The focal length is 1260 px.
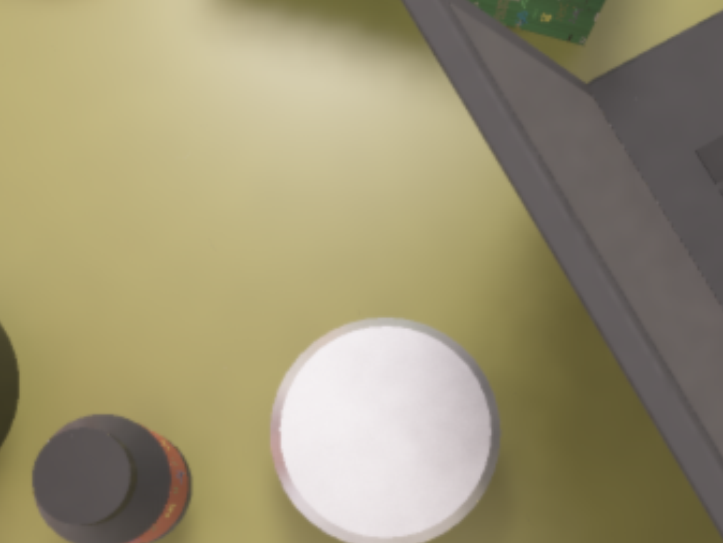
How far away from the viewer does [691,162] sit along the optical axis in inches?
19.87

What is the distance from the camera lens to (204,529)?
0.485 m

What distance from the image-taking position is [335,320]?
0.502 metres

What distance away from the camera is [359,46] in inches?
20.71

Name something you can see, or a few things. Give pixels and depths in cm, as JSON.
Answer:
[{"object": "bottle", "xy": [110, 483], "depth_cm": 39.2}, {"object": "can", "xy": [385, 432], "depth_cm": 45.8}]

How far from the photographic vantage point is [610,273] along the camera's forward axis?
0.984 feet
